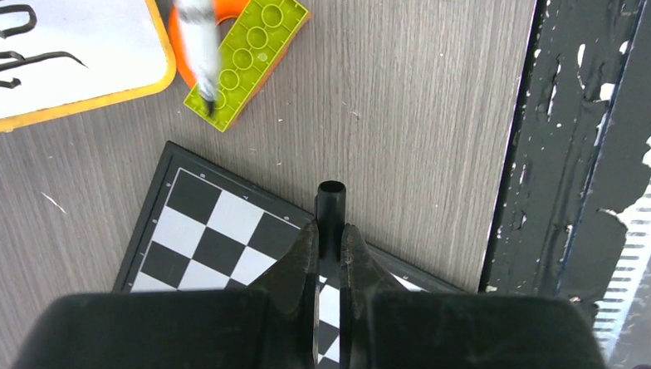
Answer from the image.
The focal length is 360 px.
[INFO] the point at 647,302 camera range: 30cm.
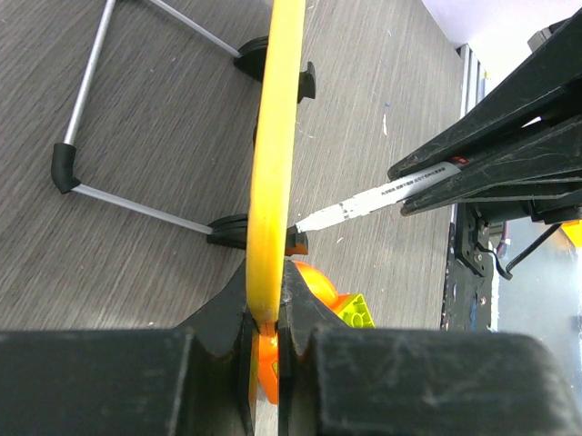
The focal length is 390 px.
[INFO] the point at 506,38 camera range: 67cm.
